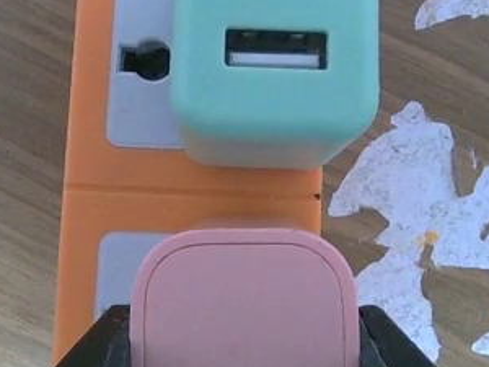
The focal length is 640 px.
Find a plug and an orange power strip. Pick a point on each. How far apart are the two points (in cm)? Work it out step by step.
Plug: at (276, 10), depth ~ 7.8 cm
Orange power strip: at (131, 194), depth ~ 9.7 cm
Offset across the image ~ 3.2 cm
Depth offset = 9.7 - 7.8 = 1.9 cm
Total distance = sqrt(offset across the image**2 + depth offset**2) = sqrt(3.2**2 + 1.9**2) = 3.7 cm
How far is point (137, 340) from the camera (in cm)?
7.9
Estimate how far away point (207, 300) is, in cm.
8.0
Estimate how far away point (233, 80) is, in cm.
7.7
